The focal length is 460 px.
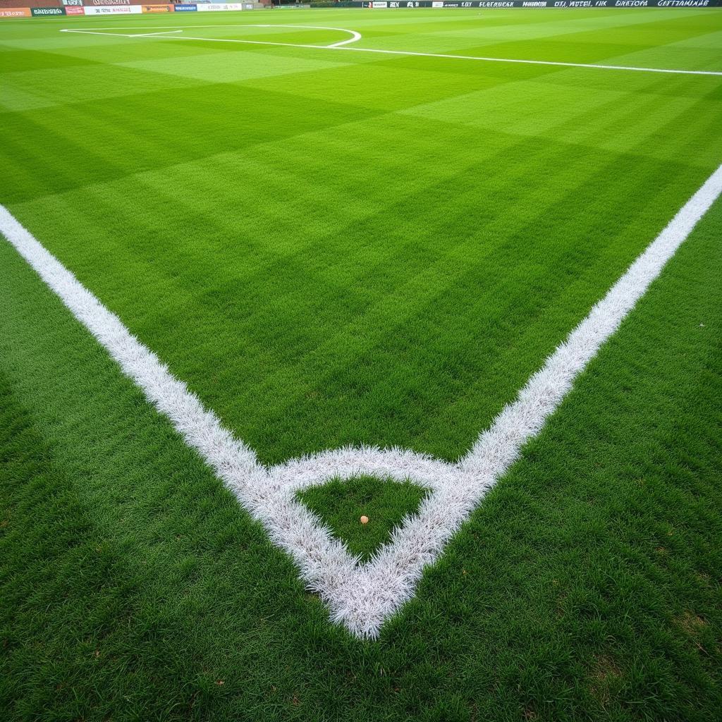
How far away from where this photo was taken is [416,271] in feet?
13.7

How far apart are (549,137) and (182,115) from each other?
7.08 meters

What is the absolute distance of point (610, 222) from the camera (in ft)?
16.5

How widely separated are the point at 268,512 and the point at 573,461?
5.45 ft

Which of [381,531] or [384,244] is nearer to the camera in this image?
[381,531]

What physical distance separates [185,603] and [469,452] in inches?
62.5

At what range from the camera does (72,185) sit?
614cm

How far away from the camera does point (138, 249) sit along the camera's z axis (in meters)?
4.65

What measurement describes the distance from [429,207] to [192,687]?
4.91m

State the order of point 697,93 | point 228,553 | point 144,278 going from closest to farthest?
point 228,553 < point 144,278 < point 697,93

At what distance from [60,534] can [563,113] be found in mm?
10303

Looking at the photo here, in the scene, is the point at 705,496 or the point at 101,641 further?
the point at 705,496

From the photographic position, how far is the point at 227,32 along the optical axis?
23953 millimetres

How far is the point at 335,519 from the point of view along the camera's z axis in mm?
2287

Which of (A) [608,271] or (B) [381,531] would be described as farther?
(A) [608,271]

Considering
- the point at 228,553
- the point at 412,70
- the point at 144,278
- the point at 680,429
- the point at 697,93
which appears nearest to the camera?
the point at 228,553

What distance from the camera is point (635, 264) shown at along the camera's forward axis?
435 centimetres

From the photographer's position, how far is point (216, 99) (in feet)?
34.8

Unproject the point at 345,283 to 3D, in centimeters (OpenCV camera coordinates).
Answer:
(-14, -68, 404)

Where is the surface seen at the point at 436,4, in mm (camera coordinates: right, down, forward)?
(6359, -29903, 38594)

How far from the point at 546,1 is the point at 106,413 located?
46294 millimetres

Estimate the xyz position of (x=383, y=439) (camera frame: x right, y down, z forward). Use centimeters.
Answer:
(13, 46, 269)

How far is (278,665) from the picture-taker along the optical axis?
69.9 inches
